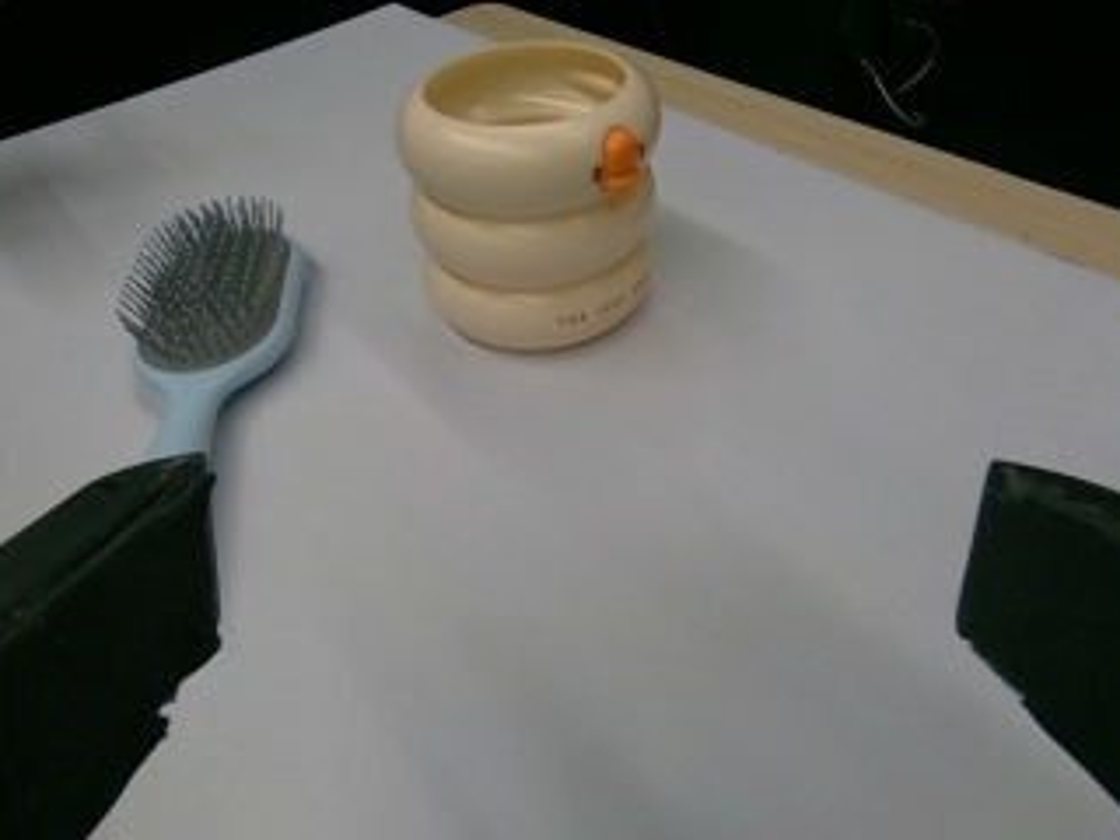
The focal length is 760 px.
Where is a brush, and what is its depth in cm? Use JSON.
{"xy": [215, 285], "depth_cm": 34.2}
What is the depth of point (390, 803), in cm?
20.7
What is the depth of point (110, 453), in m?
0.312
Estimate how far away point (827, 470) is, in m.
0.268
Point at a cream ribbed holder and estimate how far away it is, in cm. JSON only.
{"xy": [519, 271], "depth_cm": 29.4}
